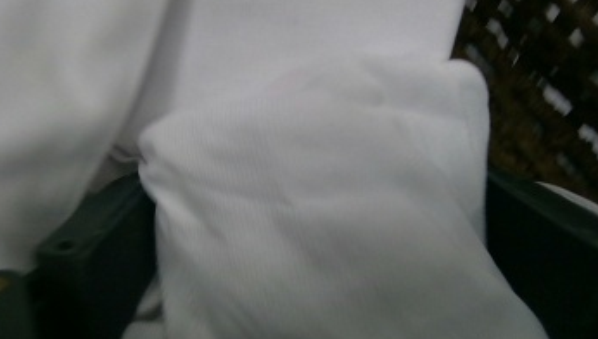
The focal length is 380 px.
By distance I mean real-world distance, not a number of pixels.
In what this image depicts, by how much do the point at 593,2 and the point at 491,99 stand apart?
0.137ft

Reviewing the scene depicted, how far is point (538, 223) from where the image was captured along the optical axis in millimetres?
75

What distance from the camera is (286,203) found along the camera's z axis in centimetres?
7.0

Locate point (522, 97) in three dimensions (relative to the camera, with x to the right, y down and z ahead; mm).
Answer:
(82, -26, 142)

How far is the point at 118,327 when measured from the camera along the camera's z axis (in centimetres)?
7.1

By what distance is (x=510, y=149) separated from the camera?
14.3 centimetres

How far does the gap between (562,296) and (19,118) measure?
0.113 meters

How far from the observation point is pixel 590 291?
0.066m

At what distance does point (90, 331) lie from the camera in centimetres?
6.1

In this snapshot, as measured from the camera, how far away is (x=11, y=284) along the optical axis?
59mm

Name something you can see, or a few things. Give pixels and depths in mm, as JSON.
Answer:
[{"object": "white garment", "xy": [324, 220], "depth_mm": 68}]

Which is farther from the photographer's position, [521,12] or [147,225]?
[521,12]

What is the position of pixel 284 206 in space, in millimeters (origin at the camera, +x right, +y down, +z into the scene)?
(-3, 7, 70)

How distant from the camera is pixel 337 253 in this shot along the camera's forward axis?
68 mm

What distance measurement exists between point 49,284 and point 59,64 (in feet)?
0.161

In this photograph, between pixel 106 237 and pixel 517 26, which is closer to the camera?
pixel 106 237

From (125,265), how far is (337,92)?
0.178 feet
